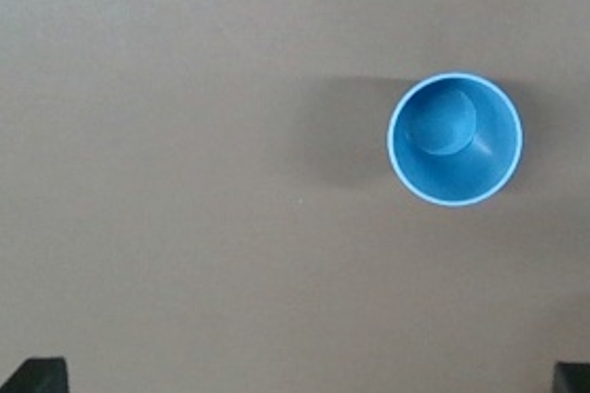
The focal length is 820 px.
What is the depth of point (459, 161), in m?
0.597
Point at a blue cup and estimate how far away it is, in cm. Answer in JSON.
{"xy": [455, 134], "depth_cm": 60.9}
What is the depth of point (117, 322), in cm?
62.5
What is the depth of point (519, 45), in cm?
61.0
